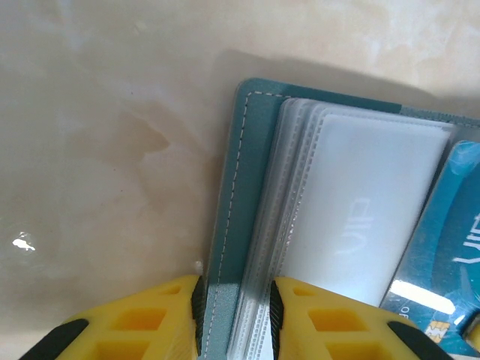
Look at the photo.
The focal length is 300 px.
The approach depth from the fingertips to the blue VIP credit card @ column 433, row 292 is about 13 millimeters.
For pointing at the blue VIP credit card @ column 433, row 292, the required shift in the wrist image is down.
